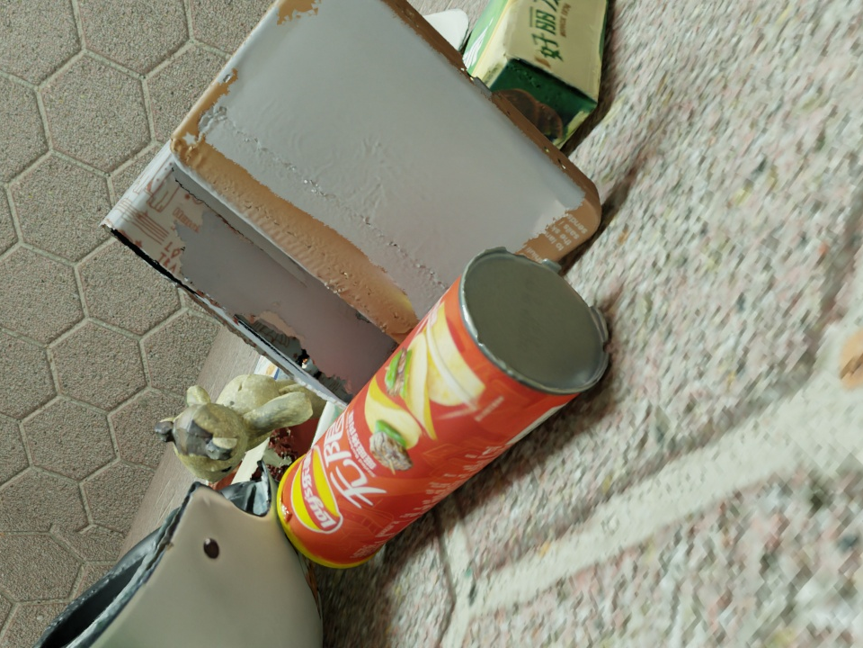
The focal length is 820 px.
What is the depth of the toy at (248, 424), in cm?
59.8
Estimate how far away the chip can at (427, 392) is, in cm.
40.4
